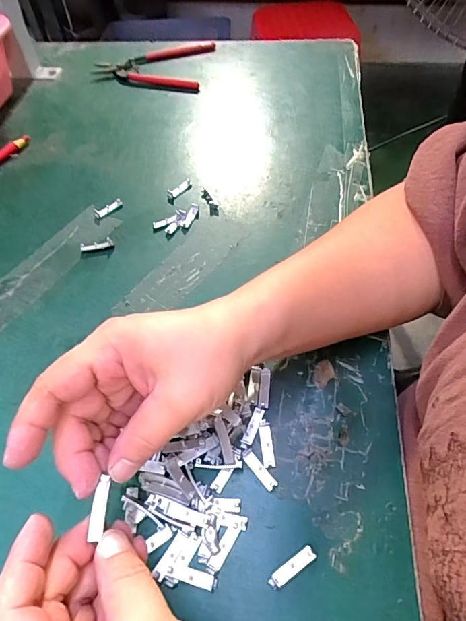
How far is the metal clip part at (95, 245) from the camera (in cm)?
37.3
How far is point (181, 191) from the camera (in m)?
0.412
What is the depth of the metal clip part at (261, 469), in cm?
25.7
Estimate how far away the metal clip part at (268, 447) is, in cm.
26.5
